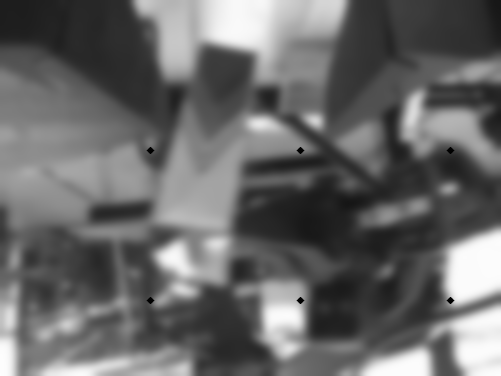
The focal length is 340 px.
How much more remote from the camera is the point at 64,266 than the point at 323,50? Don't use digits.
one hundred seventy-eight inches

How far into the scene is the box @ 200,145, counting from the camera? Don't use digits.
five inches

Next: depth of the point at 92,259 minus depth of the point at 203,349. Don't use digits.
one hundred eighty-four inches

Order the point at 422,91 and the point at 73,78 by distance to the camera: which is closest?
the point at 73,78

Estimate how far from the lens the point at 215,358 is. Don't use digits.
sixteen inches

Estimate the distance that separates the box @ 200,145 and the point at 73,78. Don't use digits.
three inches

